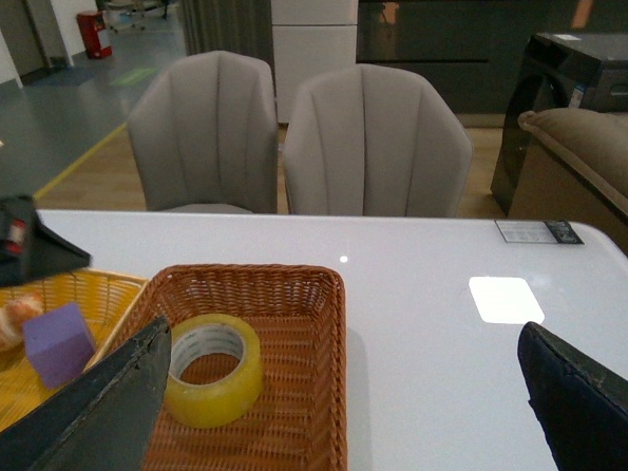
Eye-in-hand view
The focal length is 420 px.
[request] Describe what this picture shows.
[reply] A white table holds a brown basket with a roll of yellowish tape in it, next to a yellow container with a purple block, with two grey chairs behind and dark gripper parts at the edges.
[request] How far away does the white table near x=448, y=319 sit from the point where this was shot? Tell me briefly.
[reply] I'd say 22.7 inches.
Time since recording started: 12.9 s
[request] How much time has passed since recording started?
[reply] 12.9 seconds have passed since recording started.
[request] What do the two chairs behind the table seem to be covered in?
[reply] They seem to be covered in a light grey fabric.
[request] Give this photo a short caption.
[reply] Tape roll in a brown basket
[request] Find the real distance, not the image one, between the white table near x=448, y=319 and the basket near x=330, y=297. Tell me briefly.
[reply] It's about 7.0 inches.
